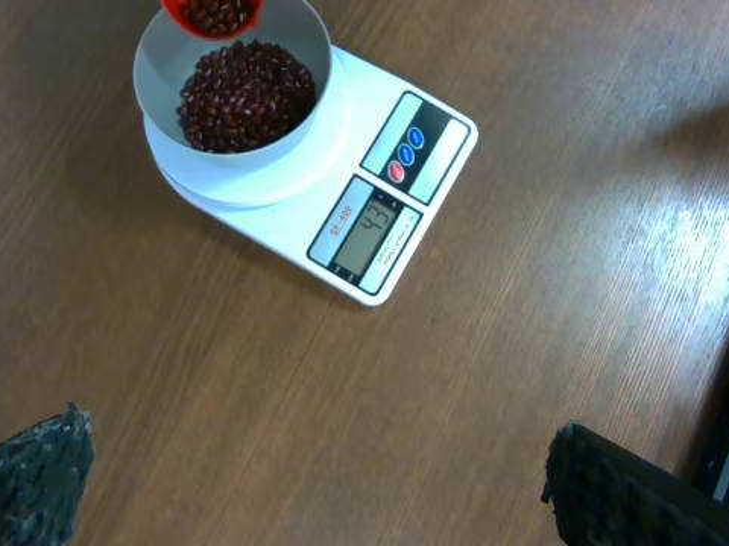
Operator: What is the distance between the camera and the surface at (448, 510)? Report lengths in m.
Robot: Maybe 0.323 m.
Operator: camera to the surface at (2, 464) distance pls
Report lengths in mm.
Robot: Around 67 mm.
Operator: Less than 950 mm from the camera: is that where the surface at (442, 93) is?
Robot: yes
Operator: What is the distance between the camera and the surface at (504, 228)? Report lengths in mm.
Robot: Approximately 361 mm.
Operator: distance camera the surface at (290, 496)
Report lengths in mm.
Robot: The camera is 321 mm from the surface at (290, 496).
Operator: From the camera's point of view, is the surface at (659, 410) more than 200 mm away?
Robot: yes
